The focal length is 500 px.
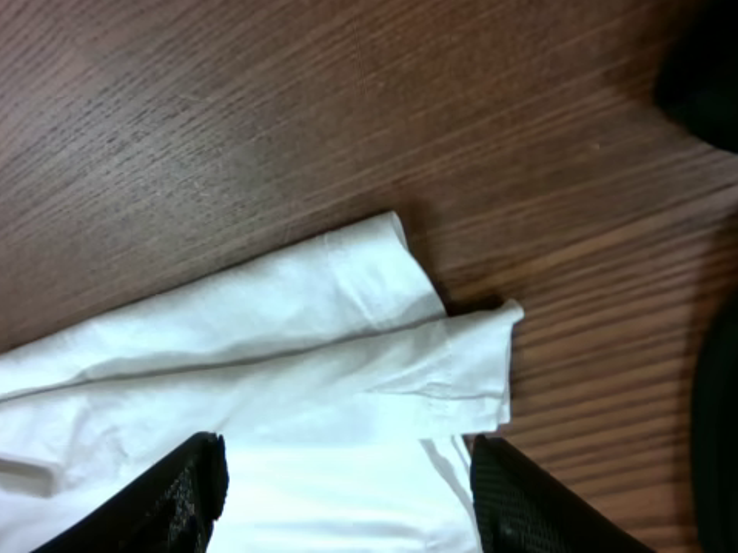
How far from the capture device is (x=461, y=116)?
0.147 metres

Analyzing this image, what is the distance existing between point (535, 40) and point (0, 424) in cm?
30.0

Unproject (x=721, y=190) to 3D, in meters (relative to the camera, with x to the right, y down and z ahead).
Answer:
(0.098, -0.024, 0.142)

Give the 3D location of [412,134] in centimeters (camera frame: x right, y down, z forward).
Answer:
(1.3, -4.3, 15.2)

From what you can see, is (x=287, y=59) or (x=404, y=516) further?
(x=404, y=516)

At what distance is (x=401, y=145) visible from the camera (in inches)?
6.07

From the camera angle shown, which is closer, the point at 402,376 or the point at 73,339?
the point at 402,376

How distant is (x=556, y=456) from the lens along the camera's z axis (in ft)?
0.643

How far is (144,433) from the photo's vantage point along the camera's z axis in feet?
0.734

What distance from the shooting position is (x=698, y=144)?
0.138 meters

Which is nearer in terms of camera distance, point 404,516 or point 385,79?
point 385,79

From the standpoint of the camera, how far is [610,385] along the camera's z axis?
0.581 feet

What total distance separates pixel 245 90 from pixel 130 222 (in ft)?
0.239

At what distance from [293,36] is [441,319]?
0.103 metres

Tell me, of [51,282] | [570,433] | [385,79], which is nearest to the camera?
[385,79]

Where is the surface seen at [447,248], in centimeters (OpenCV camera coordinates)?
(2.6, -0.9, 16.6)

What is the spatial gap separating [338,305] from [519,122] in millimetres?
87

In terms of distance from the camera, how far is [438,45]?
0.457 ft

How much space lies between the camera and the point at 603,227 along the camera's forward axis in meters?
0.153

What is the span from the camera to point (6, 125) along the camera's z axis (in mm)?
179

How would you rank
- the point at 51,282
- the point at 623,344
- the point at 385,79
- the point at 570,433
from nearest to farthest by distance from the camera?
the point at 385,79 → the point at 623,344 → the point at 570,433 → the point at 51,282

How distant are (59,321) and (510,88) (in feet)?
0.690

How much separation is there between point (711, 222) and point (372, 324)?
11.0cm
